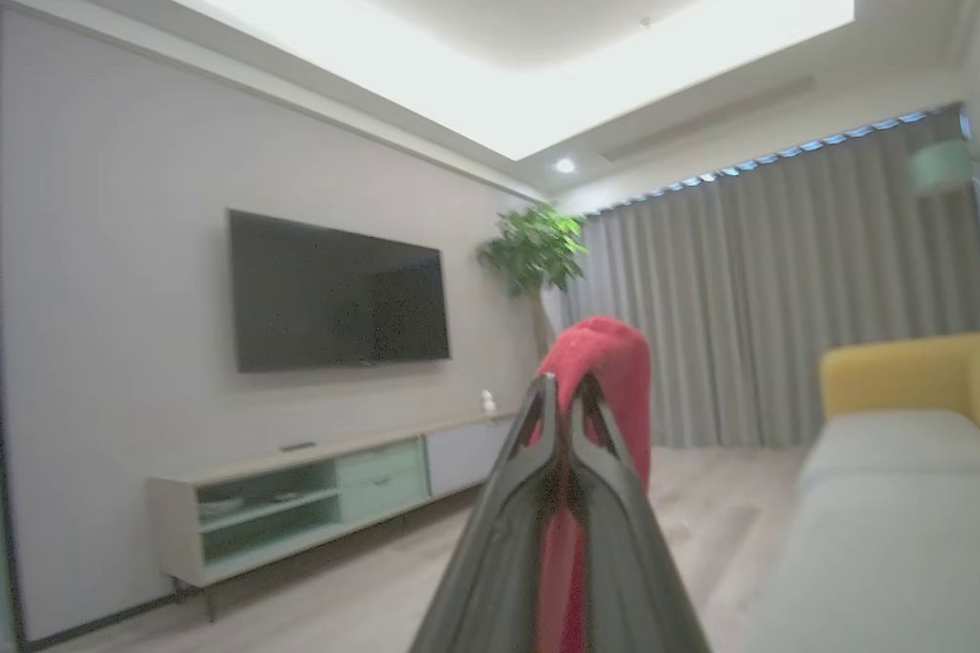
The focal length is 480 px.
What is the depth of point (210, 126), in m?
2.114
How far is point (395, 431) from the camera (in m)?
2.475
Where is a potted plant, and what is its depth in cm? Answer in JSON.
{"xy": [531, 254], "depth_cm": 350.8}
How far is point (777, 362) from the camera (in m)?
3.403
